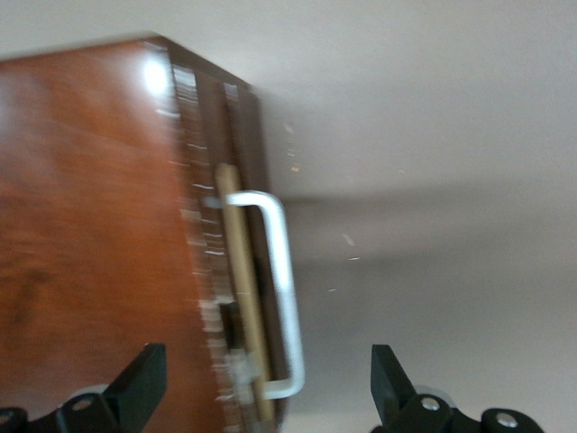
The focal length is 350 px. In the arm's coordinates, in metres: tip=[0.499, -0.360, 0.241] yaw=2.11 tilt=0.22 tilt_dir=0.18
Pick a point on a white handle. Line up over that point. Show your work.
White handle: pixel (283, 388)
Going straight down, the gripper lands at: (286, 272)
Offset right in the picture: about -0.003 m
Offset up in the picture: about -0.091 m
Picture right, in the arm's axes = (cos(yaw), sin(yaw)) = (cos(2.11), sin(2.11)) = (-0.513, 0.858)
Picture up, in the arm's axes = (-sin(yaw), cos(yaw)) = (-0.858, -0.513)
Move = offset right * picture right + offset up * picture up = -0.003 * (-0.513, 0.858) + (-0.091) * (-0.858, -0.513) = (0.080, 0.044) m
New position = tip + move = (0.499, -0.360) + (0.080, 0.044) = (0.579, -0.316) m
Distance to move = sqrt(0.080^2 + 0.044^2) = 0.091 m
Lined up to begin with (within 0.02 m)? 0.091 >= 0.02, so no
